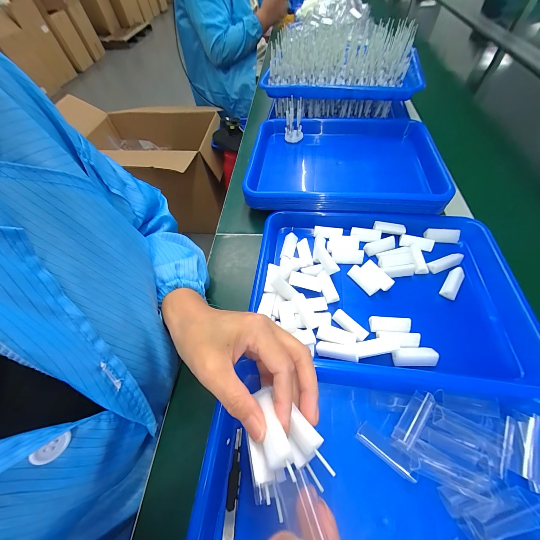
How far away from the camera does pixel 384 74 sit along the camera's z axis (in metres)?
0.48

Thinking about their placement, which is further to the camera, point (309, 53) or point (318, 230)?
point (309, 53)

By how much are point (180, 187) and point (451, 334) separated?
1.05 m

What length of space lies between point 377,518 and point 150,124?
5.450ft

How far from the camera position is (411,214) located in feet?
1.20

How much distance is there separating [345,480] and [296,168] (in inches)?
18.18

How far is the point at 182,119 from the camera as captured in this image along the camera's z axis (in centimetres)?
118.4

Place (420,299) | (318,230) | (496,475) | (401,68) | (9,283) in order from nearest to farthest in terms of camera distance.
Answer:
(9,283)
(496,475)
(420,299)
(318,230)
(401,68)

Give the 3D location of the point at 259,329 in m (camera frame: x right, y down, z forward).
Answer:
(-0.009, 0.048, 0.185)

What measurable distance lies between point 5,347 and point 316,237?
1.136 feet

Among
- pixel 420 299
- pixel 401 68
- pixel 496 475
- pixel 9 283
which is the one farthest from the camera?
pixel 401 68

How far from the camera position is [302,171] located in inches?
17.45

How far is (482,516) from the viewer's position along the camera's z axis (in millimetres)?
190

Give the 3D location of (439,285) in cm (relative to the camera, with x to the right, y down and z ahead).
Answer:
(23.3, 2.1, 31.7)

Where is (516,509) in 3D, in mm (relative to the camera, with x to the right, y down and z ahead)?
(202, 197, 190)

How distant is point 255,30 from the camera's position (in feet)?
3.33

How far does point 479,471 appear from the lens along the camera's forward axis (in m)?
0.21

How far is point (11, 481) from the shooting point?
130 millimetres

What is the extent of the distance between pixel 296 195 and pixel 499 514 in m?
0.39

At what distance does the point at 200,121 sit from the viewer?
1.14 meters

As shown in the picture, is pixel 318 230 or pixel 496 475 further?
pixel 318 230

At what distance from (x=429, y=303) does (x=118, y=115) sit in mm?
1678

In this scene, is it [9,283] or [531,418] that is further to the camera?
[531,418]
